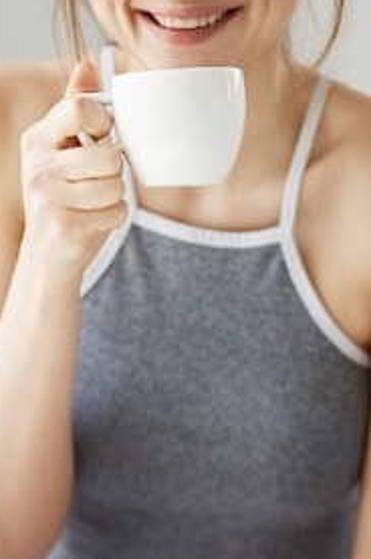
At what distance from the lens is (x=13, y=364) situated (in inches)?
54.0

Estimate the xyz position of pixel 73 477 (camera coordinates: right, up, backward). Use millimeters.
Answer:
(-110, -193, -1499)

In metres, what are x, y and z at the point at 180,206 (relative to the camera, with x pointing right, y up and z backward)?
(0.00, 0.07, -1.50)

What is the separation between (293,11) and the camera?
4.58 ft

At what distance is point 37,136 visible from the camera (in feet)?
3.92

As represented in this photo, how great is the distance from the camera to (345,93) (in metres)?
1.55

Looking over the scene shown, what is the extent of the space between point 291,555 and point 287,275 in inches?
11.2

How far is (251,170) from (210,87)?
42 cm

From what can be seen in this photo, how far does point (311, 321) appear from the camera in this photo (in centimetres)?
146

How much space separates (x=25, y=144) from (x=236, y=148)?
0.58 ft

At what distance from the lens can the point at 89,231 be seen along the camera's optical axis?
122 cm

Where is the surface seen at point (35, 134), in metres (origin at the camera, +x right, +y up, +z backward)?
(-0.12, 0.11, -1.20)

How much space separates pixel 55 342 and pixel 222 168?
29 centimetres

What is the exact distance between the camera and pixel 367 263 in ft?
4.80

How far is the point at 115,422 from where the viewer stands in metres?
1.47

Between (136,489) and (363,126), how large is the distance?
1.40 feet

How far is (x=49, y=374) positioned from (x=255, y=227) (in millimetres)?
268

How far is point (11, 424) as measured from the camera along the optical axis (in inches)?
55.2
